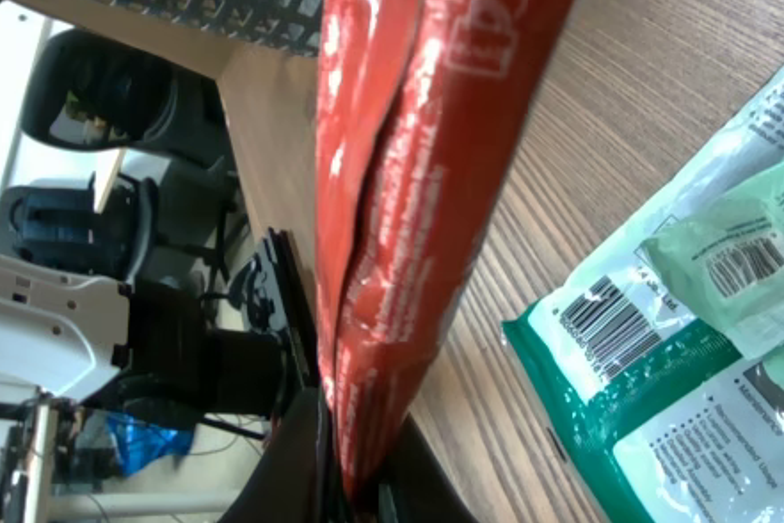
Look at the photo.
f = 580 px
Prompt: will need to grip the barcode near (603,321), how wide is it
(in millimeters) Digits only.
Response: 29

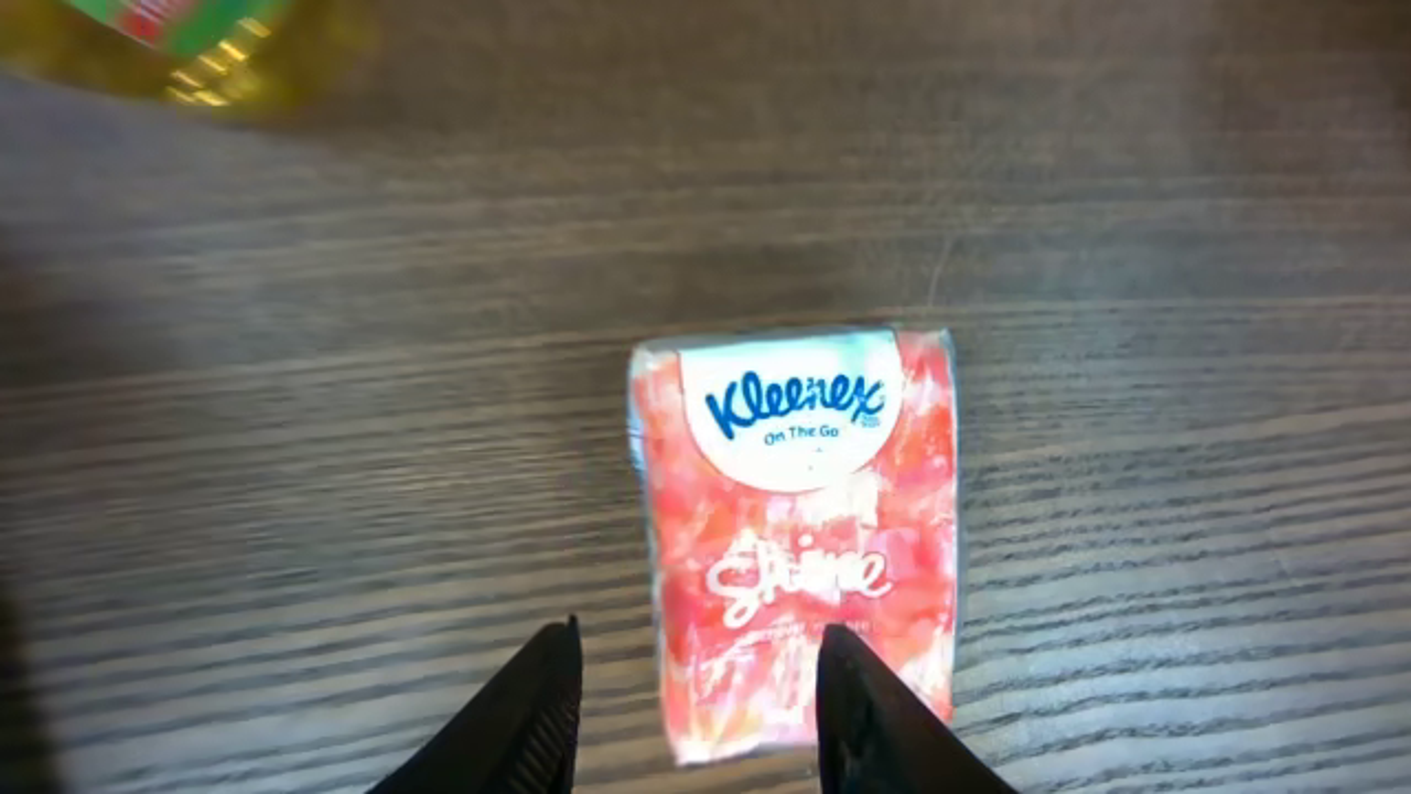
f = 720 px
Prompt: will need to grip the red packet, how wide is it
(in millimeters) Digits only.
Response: 55

